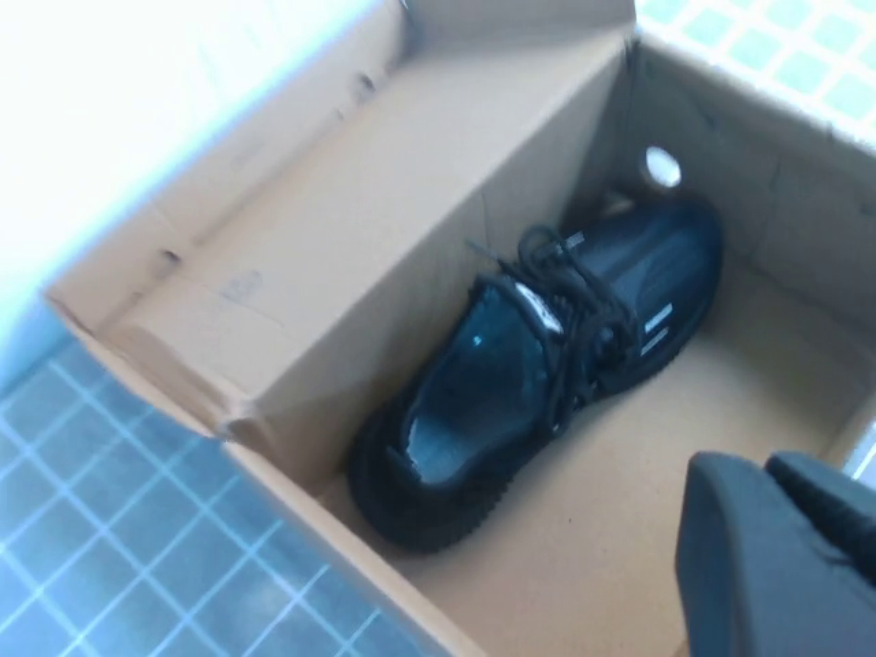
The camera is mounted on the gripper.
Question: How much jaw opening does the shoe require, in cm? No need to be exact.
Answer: 9

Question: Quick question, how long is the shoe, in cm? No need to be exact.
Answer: 27

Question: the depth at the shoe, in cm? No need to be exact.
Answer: 43

